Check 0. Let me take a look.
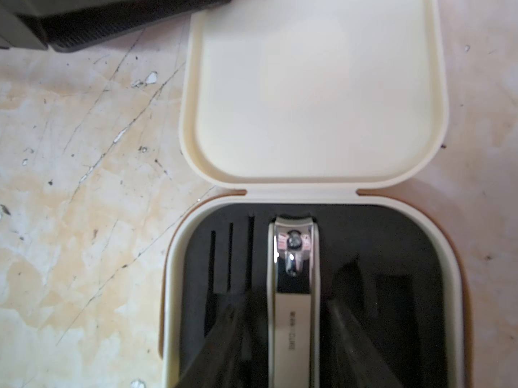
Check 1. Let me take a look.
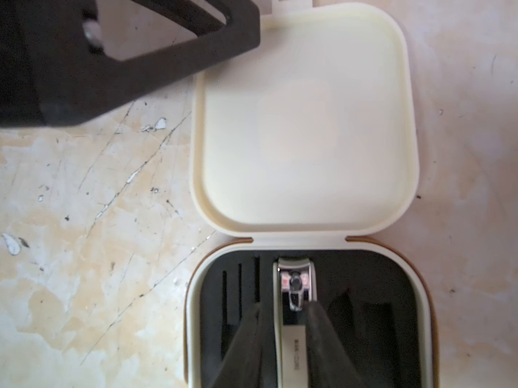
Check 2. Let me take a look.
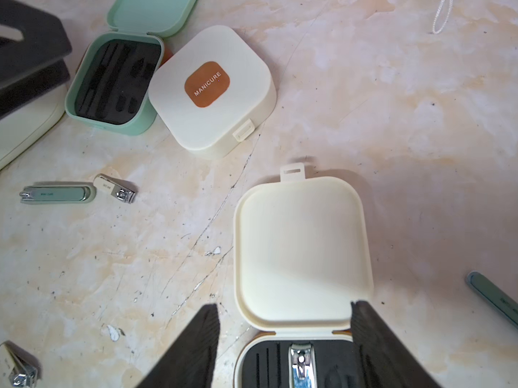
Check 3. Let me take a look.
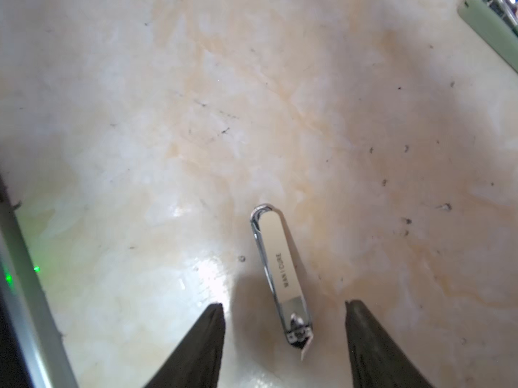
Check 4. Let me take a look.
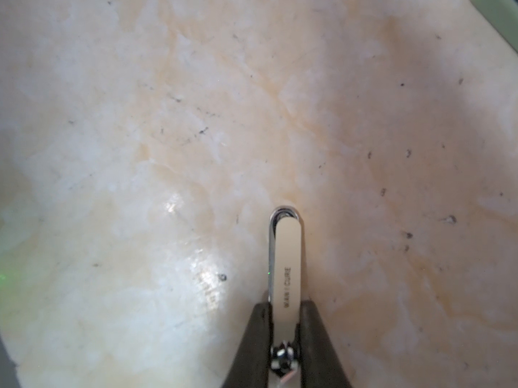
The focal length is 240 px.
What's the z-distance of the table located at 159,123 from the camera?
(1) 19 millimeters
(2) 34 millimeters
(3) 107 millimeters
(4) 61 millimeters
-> 3
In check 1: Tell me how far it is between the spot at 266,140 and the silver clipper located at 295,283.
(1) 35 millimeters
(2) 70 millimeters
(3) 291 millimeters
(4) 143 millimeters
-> 2
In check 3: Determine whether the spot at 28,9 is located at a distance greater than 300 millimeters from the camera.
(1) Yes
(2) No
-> 2
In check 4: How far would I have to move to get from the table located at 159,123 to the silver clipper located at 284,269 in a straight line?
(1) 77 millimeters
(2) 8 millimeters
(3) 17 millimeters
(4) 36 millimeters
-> 1
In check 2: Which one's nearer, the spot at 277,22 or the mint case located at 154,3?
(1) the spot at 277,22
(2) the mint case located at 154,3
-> 1
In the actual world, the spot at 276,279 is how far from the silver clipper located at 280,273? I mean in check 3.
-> 3 millimeters
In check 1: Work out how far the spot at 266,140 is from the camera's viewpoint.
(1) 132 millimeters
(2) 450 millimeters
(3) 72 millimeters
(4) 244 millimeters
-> 1
